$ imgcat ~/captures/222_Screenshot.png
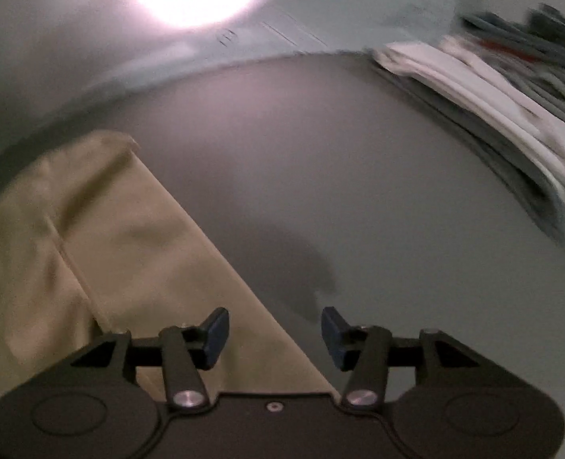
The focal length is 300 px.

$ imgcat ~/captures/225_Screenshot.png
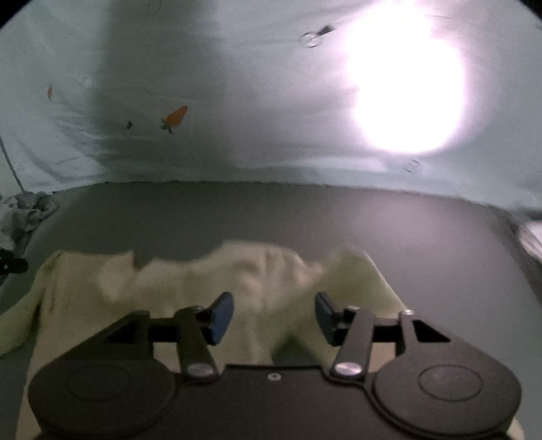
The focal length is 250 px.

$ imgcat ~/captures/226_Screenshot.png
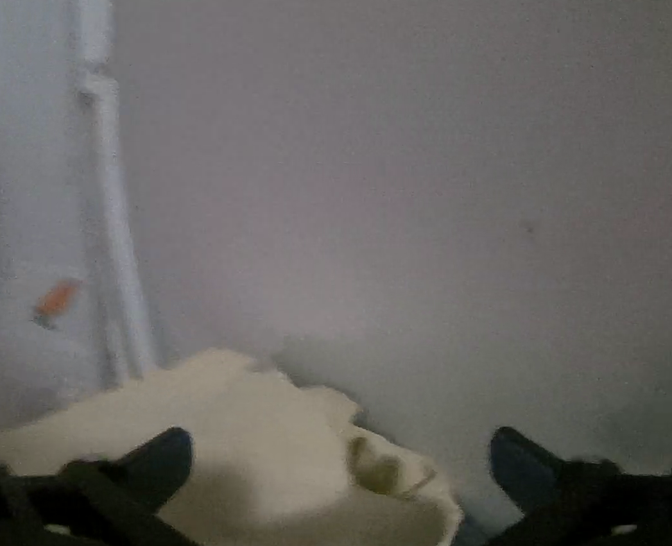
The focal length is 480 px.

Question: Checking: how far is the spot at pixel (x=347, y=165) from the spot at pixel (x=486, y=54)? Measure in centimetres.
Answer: Around 10.2 centimeters.

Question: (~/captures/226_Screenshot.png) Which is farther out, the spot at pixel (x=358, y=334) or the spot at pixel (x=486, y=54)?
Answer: Looks like the spot at pixel (x=358, y=334).

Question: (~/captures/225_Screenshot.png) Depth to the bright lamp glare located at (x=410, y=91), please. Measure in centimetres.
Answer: Depth: 29.7 centimeters.

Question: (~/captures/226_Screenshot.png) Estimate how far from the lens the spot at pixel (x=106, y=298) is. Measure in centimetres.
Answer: The camera is 54.3 centimeters from the spot at pixel (x=106, y=298).

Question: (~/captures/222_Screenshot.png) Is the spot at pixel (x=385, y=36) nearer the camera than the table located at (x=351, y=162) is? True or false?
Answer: False.

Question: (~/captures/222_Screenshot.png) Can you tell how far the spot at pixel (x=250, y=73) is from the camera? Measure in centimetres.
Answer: 43.3 centimeters or so.

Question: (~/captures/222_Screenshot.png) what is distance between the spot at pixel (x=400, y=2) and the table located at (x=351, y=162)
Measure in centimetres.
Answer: Somewhere around 36.1 centimeters.

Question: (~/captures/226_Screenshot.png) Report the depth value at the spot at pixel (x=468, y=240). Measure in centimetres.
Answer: Maybe 20.2 centimeters.

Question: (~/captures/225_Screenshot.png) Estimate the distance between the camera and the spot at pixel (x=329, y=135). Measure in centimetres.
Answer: Its depth is about 37.5 centimeters.

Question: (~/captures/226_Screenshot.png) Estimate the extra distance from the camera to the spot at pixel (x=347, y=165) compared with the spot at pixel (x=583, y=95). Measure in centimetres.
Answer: 10.6 centimeters, approximately.

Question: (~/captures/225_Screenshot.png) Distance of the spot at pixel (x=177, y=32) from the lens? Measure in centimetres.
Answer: Approximately 28.4 centimeters.

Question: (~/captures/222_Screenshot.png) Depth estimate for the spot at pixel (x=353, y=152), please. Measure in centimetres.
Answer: It's 33.7 centimeters away.

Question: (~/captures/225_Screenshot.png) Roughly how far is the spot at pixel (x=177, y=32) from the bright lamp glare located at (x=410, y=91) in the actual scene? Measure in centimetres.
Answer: Roughly 37.7 centimeters.

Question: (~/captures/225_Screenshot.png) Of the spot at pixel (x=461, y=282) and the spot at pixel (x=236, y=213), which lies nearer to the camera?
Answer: Closer: the spot at pixel (x=461, y=282)

